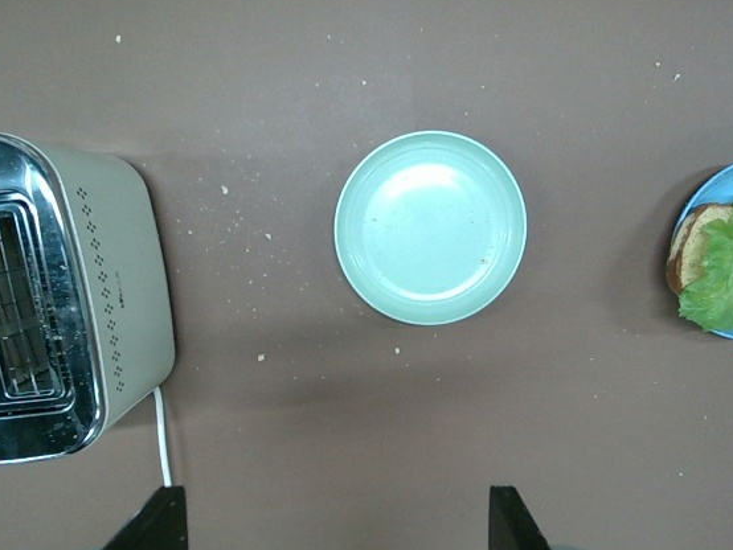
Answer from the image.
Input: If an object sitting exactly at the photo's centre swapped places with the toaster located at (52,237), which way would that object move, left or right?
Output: left
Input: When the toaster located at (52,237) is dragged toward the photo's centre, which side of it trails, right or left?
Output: left
